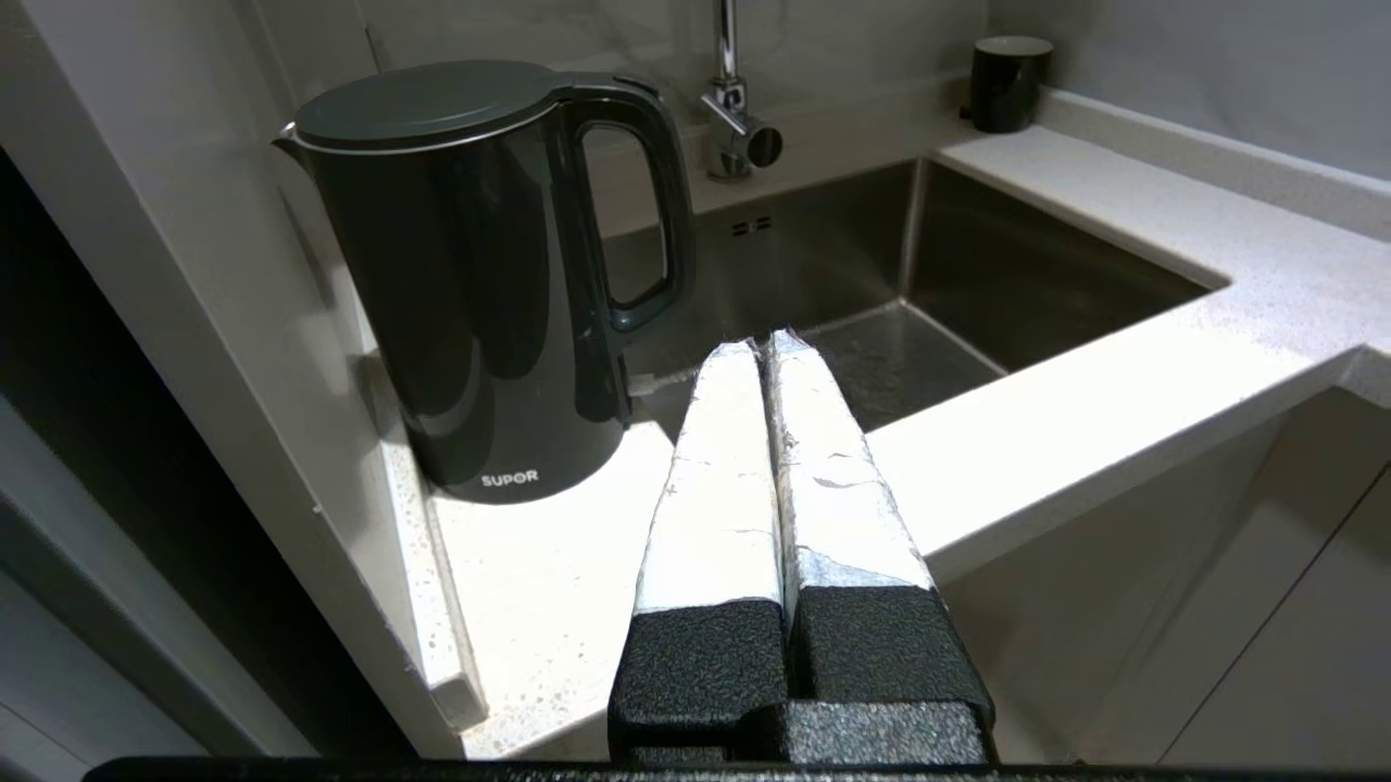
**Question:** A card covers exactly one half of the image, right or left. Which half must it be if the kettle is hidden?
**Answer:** left

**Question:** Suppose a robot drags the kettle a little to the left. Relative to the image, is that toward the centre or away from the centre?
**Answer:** away from the centre

